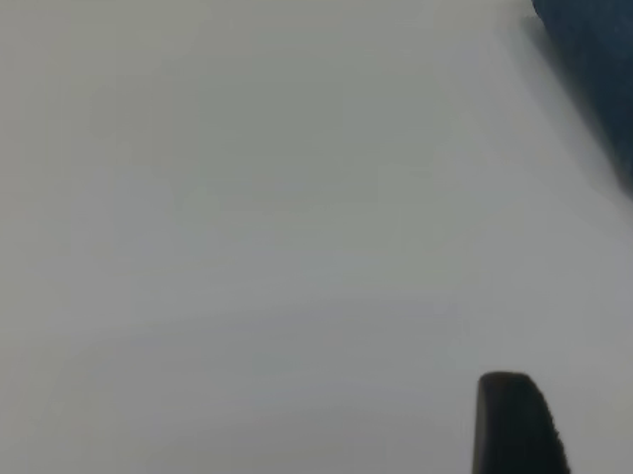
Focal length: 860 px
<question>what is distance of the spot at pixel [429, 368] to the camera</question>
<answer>roughly 484 millimetres</answer>
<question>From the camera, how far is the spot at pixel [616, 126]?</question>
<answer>roughly 563 millimetres</answer>
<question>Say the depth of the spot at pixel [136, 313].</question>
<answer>roughly 509 millimetres</answer>
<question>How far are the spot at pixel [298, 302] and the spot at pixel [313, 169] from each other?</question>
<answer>roughly 104 millimetres</answer>
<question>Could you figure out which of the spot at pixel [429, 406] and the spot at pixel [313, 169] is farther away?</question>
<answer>the spot at pixel [313, 169]</answer>
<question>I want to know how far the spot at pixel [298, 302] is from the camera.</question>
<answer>roughly 512 millimetres</answer>
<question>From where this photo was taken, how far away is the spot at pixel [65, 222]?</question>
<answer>roughly 549 millimetres</answer>
